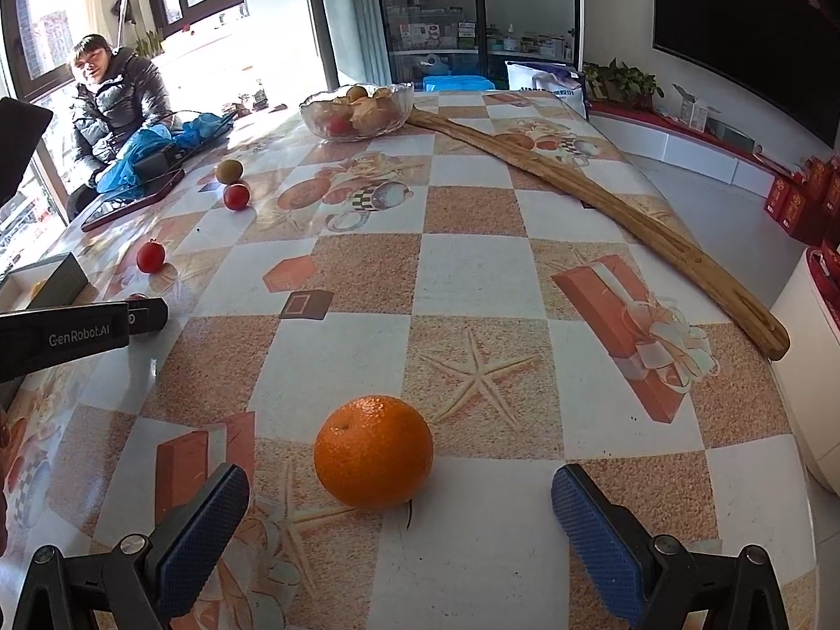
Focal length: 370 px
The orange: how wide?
3.3 cm
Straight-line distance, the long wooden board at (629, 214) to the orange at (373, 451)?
21.1 cm
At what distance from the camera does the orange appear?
9.5 cm
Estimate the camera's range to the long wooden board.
18.4 cm
